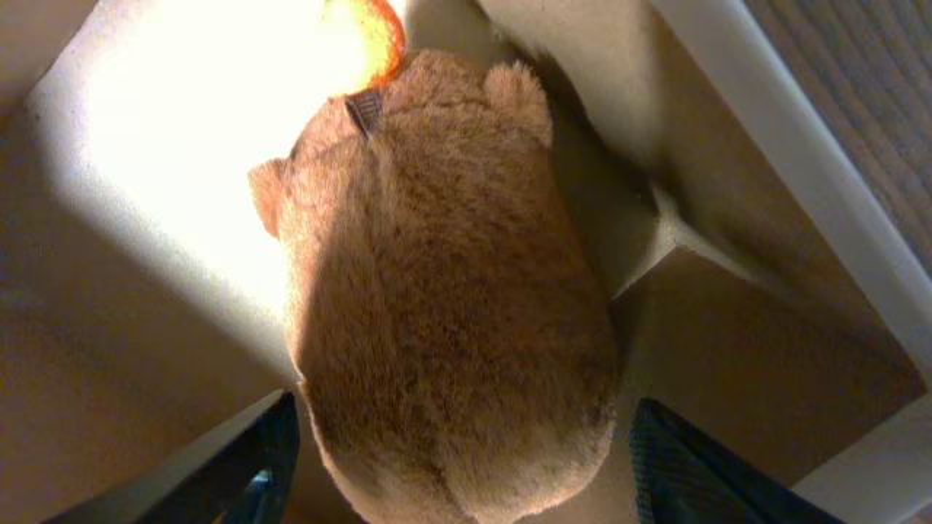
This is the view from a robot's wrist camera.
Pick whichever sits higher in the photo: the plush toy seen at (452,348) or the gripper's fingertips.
the plush toy seen at (452,348)
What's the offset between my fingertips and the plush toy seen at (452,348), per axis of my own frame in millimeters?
left by 1; up by 24; back by 4
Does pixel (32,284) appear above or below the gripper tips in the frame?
above
